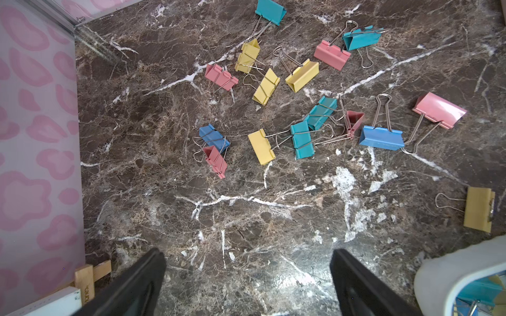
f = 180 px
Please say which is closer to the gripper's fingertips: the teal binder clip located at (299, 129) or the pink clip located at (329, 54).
the teal binder clip
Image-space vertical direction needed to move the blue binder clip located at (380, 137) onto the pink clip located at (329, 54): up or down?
up
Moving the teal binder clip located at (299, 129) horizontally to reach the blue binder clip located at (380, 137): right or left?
right
